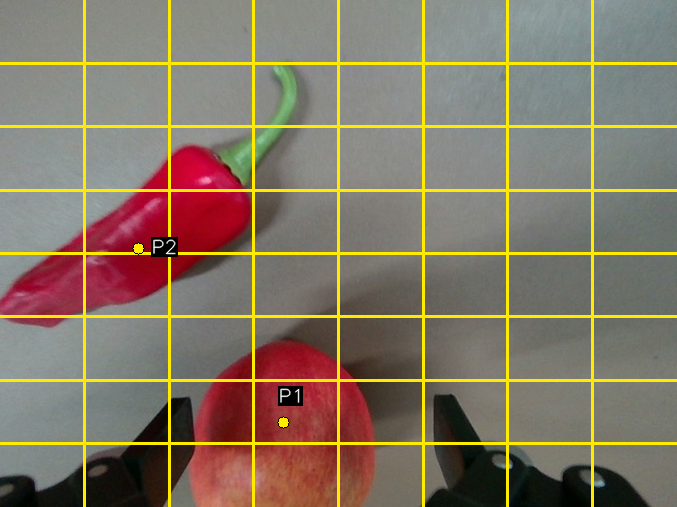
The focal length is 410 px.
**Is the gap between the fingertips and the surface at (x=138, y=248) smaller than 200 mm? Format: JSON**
{"estimate": true}

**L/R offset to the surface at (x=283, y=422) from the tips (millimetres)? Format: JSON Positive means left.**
{"left_mm": 9}

